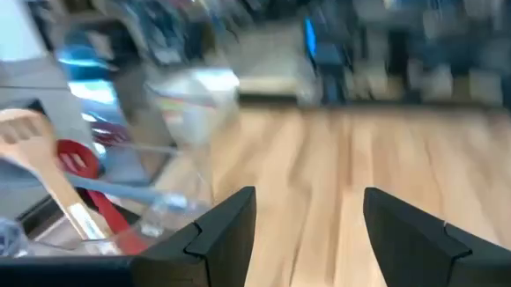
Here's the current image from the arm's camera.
Does a leftward nudge carry the wooden slotted spatula located at (26, 131) away from the centre or toward the centre of the image? Answer in JSON. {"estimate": "away from the centre"}
Suppose a hand presses on the camera-view left side of the wooden slotted spatula located at (26, 131) and shoves it sideways; will the wooden slotted spatula located at (26, 131) go toward the gripper or away from the gripper? Answer in JSON. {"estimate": "toward the gripper"}
Turn this picture through a full turn: is the red spatula located at (77, 158) then on the right or left of it? Answer in JSON. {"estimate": "left"}
